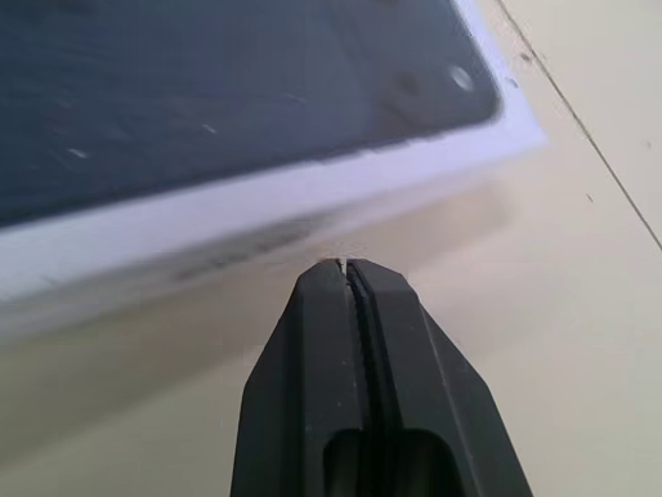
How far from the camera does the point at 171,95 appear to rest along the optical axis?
8.9 centimetres

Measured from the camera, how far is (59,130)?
77mm

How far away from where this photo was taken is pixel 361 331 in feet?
0.244

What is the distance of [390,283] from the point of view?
0.083 m

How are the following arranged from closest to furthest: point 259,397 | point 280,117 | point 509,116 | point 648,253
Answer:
point 259,397 < point 280,117 < point 509,116 < point 648,253

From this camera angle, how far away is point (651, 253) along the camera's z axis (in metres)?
0.201

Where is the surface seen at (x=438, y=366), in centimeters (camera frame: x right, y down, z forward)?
(1.4, 1.5, 6.8)

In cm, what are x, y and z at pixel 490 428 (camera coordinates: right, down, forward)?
(2.0, 2.2, 6.5)

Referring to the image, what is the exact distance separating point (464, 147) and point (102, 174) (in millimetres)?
82

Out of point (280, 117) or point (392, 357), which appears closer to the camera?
point (392, 357)

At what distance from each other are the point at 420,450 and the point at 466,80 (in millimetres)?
100

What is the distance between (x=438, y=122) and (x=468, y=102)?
14mm

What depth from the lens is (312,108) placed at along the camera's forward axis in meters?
0.103

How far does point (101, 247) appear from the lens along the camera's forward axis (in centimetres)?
7.6

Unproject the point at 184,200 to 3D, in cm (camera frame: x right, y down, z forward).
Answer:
(-2.5, -0.8, 8.4)

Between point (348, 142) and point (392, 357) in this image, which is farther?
point (348, 142)

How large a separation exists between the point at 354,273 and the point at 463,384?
0.082ft

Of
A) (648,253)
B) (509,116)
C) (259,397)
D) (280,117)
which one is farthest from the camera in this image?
(648,253)

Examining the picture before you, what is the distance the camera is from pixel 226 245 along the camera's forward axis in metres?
0.089

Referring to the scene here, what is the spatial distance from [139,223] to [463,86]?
88 millimetres

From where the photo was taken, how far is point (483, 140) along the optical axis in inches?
4.99

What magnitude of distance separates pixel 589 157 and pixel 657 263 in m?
0.048

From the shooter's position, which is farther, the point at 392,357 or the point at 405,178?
the point at 405,178
